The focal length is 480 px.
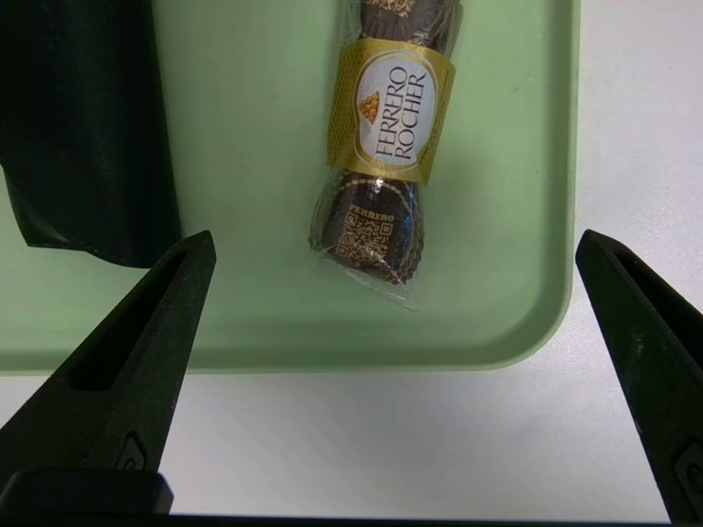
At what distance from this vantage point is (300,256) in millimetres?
198

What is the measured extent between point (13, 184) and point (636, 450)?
27.0 centimetres

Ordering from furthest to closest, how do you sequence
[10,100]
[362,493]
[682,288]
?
[362,493], [682,288], [10,100]

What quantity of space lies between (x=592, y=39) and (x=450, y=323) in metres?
0.12

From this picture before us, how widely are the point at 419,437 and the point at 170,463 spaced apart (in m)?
0.12

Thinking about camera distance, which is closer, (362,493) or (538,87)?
(538,87)

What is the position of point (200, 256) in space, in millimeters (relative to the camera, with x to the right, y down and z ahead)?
(-34, -2, 108)

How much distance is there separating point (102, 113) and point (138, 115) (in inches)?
0.50

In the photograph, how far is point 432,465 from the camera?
21.2 cm

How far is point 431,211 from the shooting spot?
7.46 inches

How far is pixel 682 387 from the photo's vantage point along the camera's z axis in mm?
77

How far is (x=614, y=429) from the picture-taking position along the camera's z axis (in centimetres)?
20.0

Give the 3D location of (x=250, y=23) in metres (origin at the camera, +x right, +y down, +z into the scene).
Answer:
(-0.039, -0.093, 0.183)

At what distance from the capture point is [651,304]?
0.292 ft

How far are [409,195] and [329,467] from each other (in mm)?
133

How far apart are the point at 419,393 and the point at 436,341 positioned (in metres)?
0.03

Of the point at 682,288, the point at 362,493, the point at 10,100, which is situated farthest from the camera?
the point at 362,493

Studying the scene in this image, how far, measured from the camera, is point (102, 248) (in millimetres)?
166

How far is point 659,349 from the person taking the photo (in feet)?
0.27

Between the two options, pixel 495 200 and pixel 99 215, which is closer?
pixel 99 215

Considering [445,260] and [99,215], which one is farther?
[445,260]

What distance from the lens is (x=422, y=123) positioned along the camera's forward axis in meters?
0.15

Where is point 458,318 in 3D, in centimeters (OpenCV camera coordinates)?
(4.4, 2.3, 19.7)
